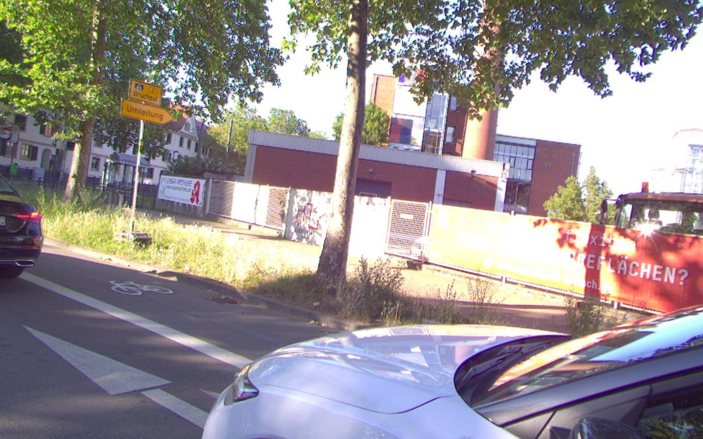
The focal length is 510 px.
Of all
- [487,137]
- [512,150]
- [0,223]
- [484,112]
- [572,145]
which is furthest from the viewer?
[512,150]

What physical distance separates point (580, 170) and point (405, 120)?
969 inches

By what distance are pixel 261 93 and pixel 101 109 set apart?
17.7 feet

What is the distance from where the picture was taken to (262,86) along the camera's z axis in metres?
18.3

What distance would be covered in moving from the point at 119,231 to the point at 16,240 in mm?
6282

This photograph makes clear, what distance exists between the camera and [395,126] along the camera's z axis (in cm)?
5414

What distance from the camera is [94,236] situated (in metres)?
11.6

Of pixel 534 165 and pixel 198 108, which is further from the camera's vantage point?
pixel 534 165

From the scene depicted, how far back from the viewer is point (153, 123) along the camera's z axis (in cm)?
1131

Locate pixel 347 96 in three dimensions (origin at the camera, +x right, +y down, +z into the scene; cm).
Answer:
(-4, -188, 808)

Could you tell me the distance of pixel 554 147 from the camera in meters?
61.1

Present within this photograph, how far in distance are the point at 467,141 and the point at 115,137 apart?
39452 millimetres

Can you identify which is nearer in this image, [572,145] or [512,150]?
[572,145]

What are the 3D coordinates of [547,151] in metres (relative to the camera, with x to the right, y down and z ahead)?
(23.95, -7.95, 61.16)

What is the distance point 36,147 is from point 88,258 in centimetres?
5812

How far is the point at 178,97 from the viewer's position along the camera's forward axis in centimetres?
2010

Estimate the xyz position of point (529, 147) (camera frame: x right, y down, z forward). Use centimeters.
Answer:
(2193, -856, 6137)

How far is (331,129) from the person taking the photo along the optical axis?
2153 inches

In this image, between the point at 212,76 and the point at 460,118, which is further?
the point at 460,118

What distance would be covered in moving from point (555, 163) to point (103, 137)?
53.8 m

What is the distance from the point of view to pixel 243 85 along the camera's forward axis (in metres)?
20.2

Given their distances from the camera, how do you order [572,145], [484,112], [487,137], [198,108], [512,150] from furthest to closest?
[512,150], [572,145], [487,137], [198,108], [484,112]

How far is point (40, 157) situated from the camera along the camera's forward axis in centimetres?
5938
